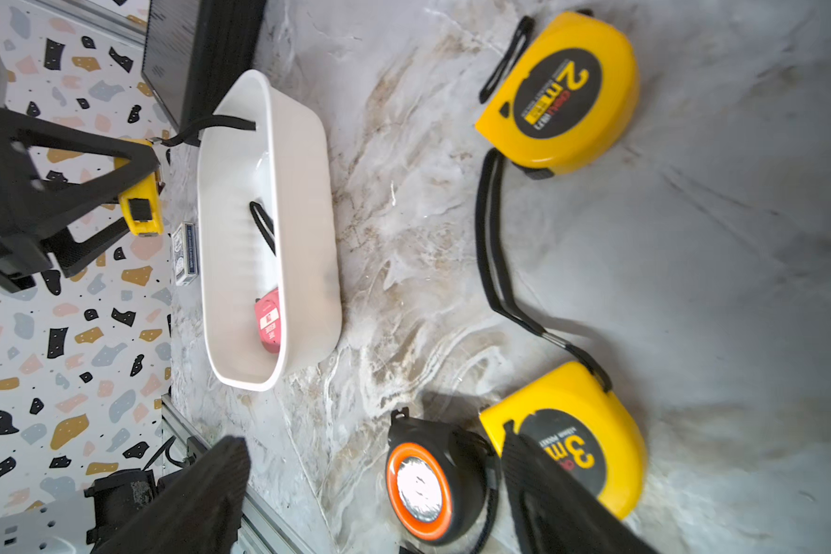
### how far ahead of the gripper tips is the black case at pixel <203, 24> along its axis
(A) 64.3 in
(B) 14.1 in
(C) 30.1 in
(B) 14.1 in

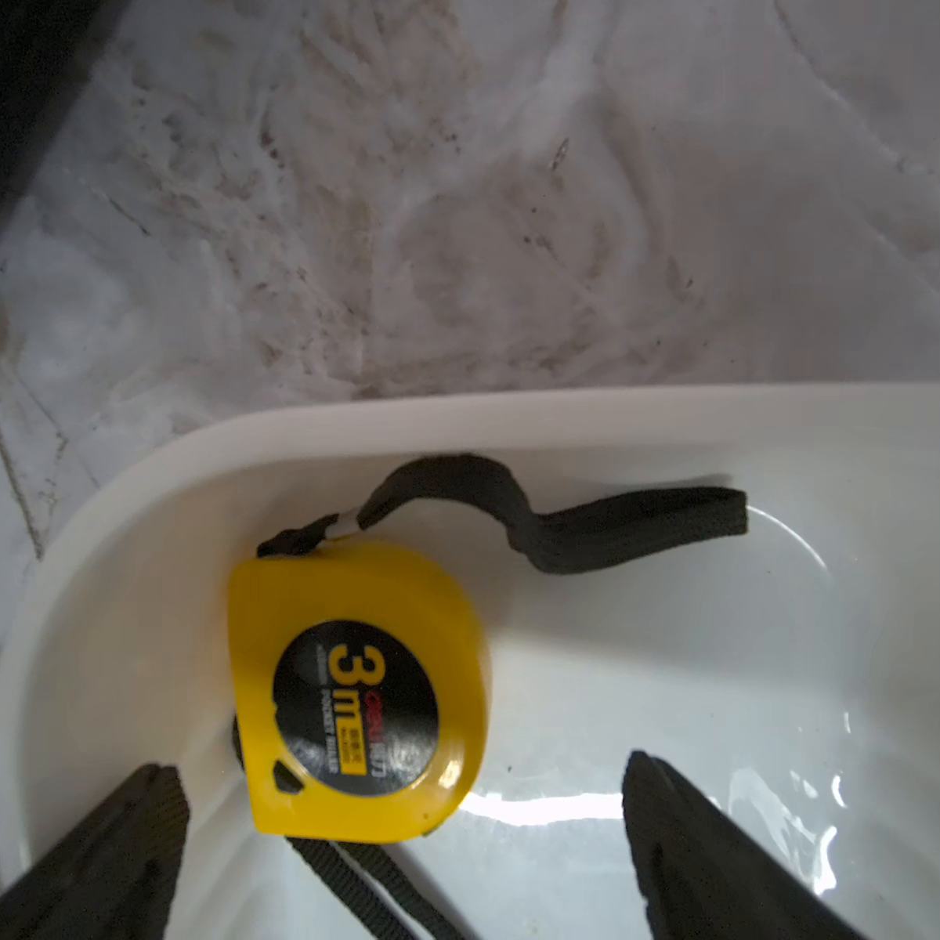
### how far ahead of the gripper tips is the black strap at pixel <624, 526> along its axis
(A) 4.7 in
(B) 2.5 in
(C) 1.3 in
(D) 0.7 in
(C) 1.3 in

